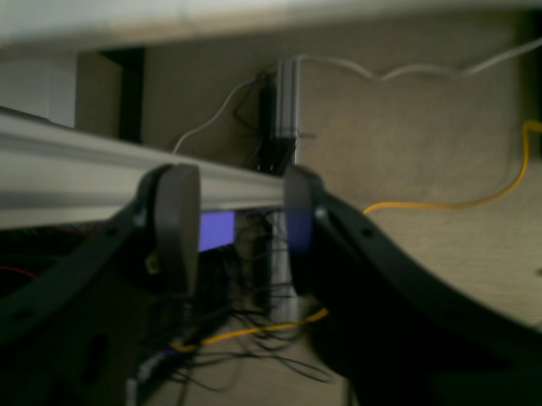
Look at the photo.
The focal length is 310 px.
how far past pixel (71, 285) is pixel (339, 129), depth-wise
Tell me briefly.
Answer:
725 millimetres, approximately.
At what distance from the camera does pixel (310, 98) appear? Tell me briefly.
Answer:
The depth is 800 millimetres.
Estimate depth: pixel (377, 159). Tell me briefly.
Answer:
757 millimetres.
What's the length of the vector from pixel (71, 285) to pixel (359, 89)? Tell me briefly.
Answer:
It's about 809 millimetres.
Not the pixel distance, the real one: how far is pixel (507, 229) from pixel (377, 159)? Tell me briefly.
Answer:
Looks like 293 millimetres.
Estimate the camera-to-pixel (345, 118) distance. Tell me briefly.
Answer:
It's 779 millimetres away.
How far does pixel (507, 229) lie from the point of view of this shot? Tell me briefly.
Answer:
That's 686 millimetres.
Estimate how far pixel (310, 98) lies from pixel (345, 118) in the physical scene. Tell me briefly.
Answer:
It's about 101 millimetres.
